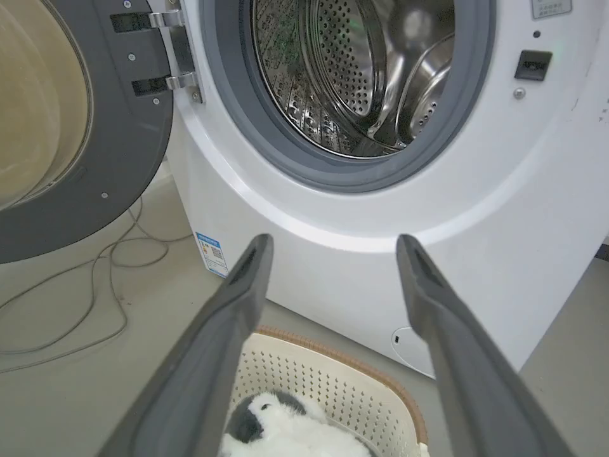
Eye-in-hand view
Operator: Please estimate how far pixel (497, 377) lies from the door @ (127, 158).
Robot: Roughly 49.0 cm
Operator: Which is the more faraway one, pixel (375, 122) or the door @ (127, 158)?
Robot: Pixel (375, 122)
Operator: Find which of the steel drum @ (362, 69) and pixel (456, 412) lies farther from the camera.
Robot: The steel drum @ (362, 69)
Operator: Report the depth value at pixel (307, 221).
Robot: Roughly 46.4 cm
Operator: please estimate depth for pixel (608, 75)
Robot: Roughly 19.0 cm
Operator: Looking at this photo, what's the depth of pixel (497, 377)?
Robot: Roughly 5.9 cm
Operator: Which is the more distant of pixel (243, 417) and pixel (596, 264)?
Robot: Pixel (596, 264)
